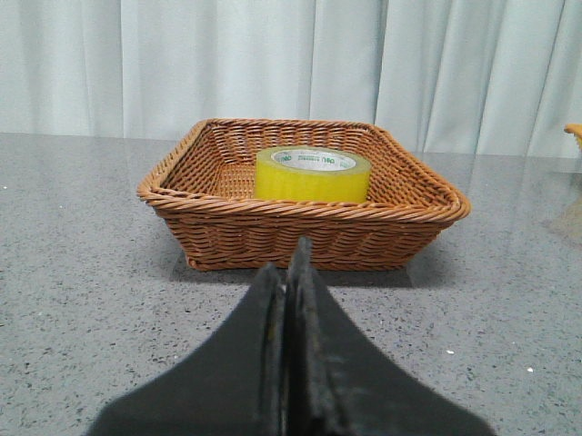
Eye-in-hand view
- What's the depth to point (31,228)?
- 40.6 centimetres.
- Depth comparison between point (397,303) and point (551,357): which is farther?
- Point (397,303).
- For this image, determine the depth of point (265,322).
- 8.3 centimetres.
- how far away is point (378,384) from the camera in this shot
- 6.4 centimetres.
- Point (487,30) is how far from the camera?
- 74.8 centimetres.
